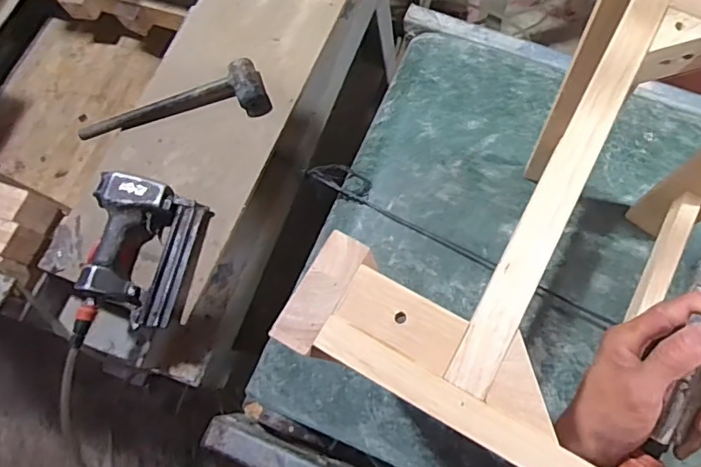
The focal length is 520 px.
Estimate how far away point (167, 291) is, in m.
0.789
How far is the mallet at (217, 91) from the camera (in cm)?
93.4
